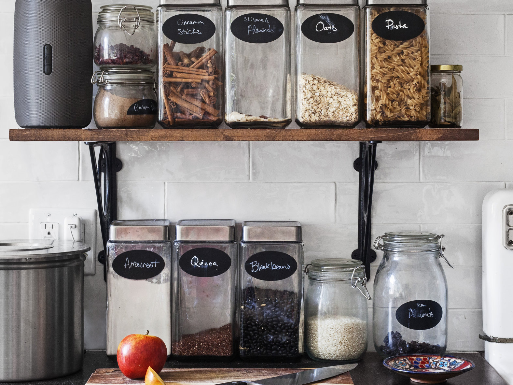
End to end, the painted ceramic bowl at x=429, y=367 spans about 0.5 ft.
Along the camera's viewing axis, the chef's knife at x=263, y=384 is 4.9 ft out.
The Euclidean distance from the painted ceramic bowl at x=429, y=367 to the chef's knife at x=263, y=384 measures 1.0 ft.
